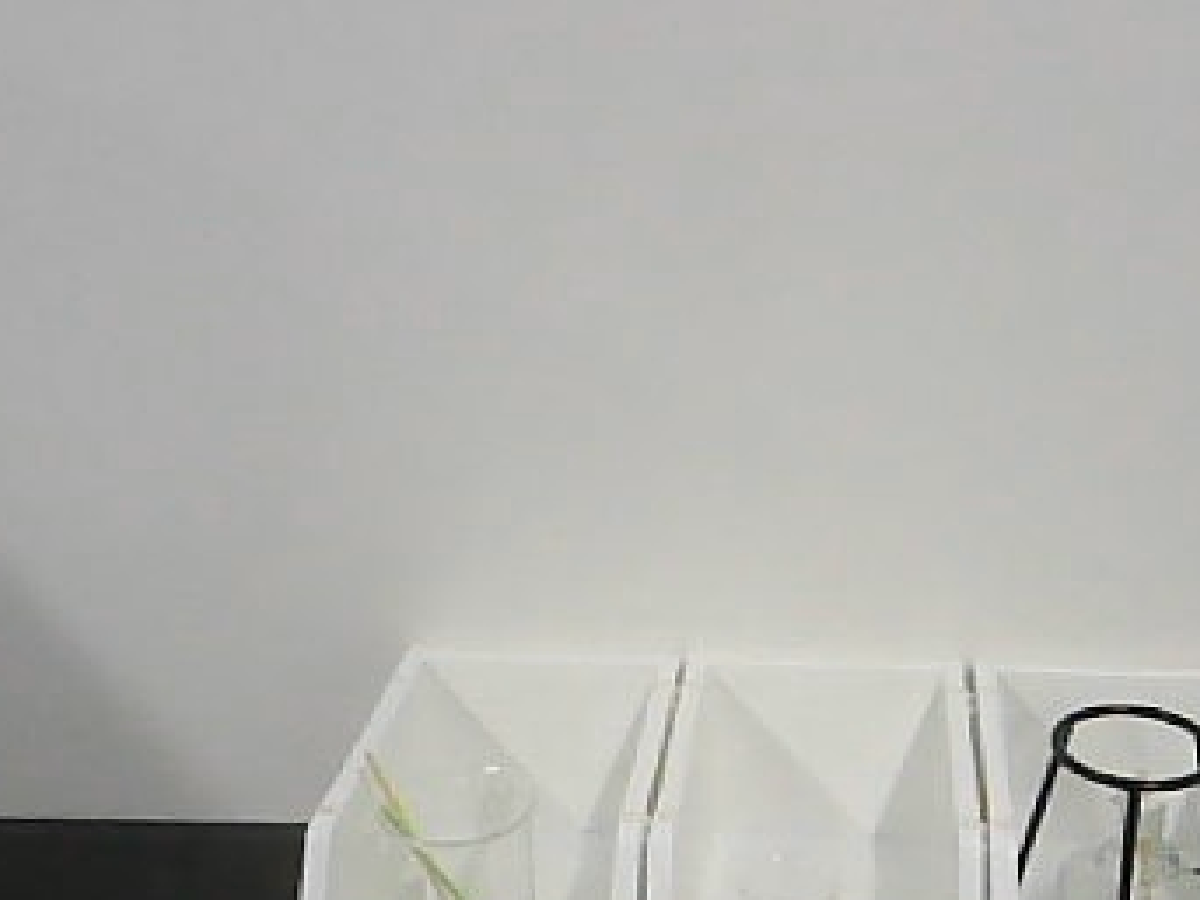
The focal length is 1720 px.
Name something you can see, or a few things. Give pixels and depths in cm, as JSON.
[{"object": "clear glass flask", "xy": [1170, 887], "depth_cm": 86.1}, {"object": "small clear glass beaker", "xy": [788, 898], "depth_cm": 92.7}, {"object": "black metal tripod stand", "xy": [1177, 775], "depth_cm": 94.7}]
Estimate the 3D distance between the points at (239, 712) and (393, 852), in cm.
19.3
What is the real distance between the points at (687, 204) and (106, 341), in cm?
31.8
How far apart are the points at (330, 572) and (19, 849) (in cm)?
25.1
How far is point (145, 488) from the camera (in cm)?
94.0
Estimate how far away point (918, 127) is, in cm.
83.9
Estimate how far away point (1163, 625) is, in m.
0.94
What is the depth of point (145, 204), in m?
0.88
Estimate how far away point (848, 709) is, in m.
0.96
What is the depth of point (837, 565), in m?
0.94
